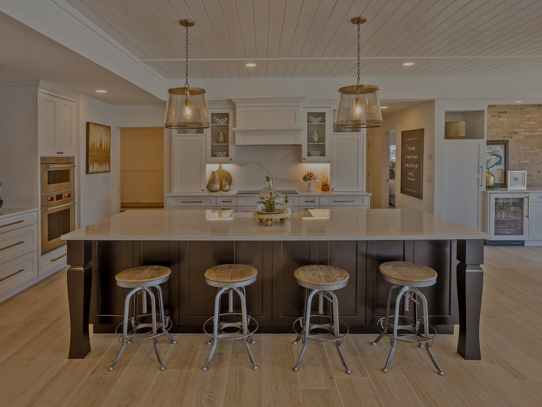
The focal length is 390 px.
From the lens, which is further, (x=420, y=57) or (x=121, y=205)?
(x=121, y=205)

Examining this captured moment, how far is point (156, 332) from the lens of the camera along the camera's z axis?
2.84m

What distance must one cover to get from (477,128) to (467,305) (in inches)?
184

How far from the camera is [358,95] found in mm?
3114

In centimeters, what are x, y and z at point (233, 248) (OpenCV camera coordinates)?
(-29, 35, 305)

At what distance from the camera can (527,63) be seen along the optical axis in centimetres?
495

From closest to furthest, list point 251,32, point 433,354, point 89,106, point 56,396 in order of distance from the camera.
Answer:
point 56,396 < point 433,354 < point 251,32 < point 89,106

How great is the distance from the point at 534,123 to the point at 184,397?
282 inches

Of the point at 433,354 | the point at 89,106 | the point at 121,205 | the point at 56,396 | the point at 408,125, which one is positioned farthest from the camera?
the point at 121,205

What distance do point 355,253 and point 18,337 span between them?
2.73 meters

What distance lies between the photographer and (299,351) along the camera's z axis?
9.22 feet

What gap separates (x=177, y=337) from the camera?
304 cm

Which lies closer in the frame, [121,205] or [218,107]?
[218,107]

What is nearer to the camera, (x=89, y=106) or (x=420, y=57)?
(x=420, y=57)

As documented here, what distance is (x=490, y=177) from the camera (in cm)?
634

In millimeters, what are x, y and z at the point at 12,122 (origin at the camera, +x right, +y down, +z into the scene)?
(-2907, -914, 4389)

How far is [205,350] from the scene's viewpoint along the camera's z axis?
112 inches

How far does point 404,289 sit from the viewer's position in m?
2.59

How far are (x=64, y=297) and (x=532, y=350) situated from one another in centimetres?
420

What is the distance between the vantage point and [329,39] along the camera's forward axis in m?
3.98

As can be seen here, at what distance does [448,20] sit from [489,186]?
12.4 feet

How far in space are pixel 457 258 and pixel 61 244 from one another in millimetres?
4532

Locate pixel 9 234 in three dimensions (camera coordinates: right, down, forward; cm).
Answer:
(-260, 31, 388)
